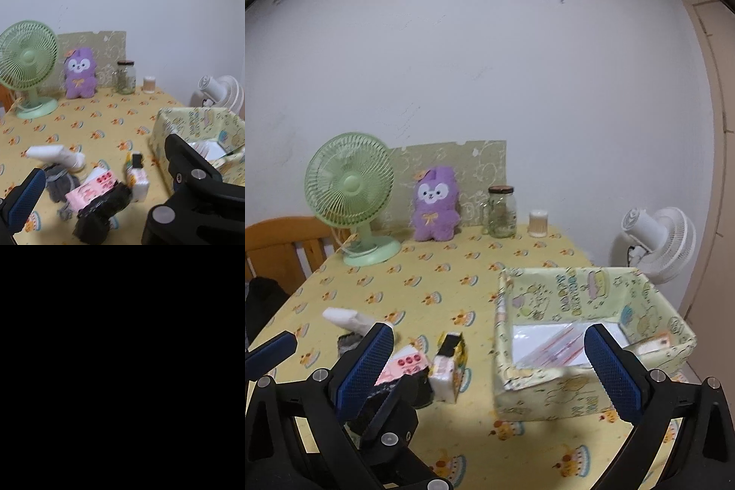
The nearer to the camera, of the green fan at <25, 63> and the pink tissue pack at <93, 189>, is the pink tissue pack.
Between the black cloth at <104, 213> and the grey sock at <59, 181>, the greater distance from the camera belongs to the grey sock.
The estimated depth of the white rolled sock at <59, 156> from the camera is 8.3 inches.
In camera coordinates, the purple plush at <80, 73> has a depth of 23.0 inches.
